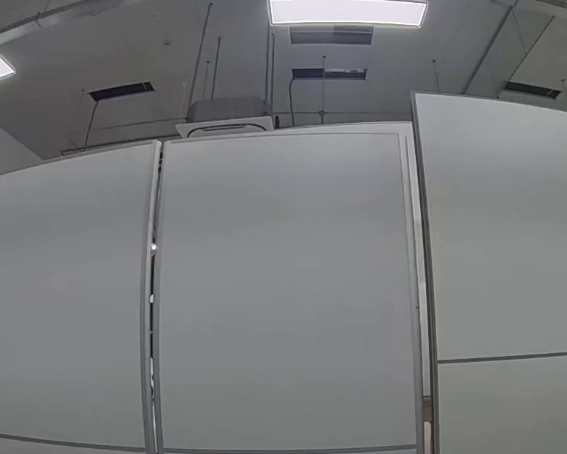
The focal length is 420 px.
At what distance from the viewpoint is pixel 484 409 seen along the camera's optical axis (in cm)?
125.2

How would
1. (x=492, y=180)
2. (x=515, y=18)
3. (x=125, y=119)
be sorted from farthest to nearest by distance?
1. (x=125, y=119)
2. (x=515, y=18)
3. (x=492, y=180)

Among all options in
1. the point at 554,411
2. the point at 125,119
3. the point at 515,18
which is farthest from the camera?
the point at 125,119

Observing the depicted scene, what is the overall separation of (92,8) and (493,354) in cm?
470.1

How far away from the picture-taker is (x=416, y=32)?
231.92 inches

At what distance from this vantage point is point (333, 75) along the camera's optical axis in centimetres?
711.2

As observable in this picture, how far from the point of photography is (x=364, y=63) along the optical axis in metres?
6.774

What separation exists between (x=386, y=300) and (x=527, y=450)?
79.3 centimetres

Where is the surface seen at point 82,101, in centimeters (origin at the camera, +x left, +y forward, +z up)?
(382.6, 731.9, 250.0)

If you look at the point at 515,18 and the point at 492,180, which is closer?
the point at 492,180

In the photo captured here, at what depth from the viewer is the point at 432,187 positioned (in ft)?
5.011

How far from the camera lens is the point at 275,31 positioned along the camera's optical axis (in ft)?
19.805

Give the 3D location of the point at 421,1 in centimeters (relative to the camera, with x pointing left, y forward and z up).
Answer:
(-97.3, 285.4, 179.4)

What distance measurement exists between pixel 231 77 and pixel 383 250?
6.352 m

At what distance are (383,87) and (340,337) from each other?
687.8cm

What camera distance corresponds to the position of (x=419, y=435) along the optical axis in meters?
1.262

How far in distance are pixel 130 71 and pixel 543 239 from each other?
22.688ft

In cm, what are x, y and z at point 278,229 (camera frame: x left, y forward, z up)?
(2.1, 155.0, -0.7)

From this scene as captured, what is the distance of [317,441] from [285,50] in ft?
20.757

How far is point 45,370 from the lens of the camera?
4.824 feet

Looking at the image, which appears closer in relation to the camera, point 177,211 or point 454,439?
point 454,439

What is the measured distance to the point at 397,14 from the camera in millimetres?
3010
